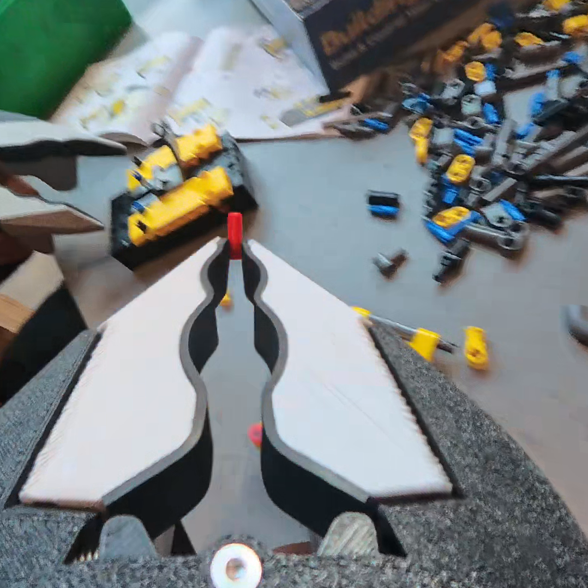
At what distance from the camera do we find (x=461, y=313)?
21.0 cm

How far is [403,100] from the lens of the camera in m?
0.278

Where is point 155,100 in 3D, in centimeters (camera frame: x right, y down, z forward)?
(-12.6, -17.5, 38.1)

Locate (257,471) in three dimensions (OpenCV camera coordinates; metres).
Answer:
(-0.019, 0.084, 0.209)

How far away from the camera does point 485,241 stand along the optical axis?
21.8 centimetres

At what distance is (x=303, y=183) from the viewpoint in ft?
0.936

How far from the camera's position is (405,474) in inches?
2.75

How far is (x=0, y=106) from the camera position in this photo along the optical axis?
1.481ft

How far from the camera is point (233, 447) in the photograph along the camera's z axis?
0.720 feet

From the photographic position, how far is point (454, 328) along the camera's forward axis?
208 millimetres

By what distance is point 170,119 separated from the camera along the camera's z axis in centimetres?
36.0

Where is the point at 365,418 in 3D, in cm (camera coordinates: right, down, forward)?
(1.2, 2.1, 7.8)
